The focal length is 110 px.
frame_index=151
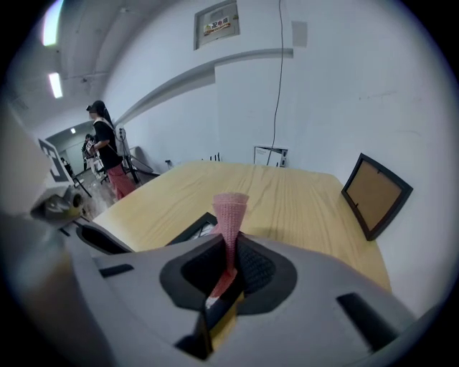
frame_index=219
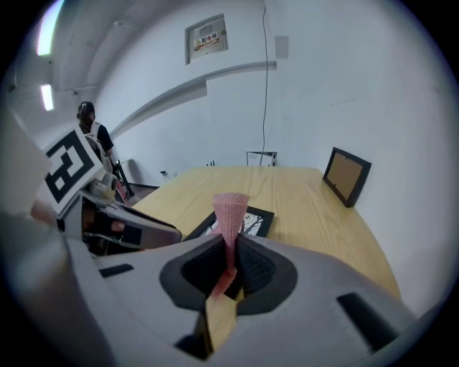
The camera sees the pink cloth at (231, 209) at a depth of 4 inches.
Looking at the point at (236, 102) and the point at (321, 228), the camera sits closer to the point at (321, 228).
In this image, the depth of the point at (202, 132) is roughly 48 inches.
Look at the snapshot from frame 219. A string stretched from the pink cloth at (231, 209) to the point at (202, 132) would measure 52 inches.
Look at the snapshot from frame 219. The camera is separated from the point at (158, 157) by 64 inches.
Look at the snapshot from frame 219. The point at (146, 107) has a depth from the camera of 48 inches.
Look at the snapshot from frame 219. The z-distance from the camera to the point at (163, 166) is 66 inches.
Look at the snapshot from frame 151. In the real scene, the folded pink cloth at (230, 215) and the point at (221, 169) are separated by 12 inches, point to point.
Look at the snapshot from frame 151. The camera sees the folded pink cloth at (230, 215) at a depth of 4 inches.
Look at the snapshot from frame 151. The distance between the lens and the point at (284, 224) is 6 inches.
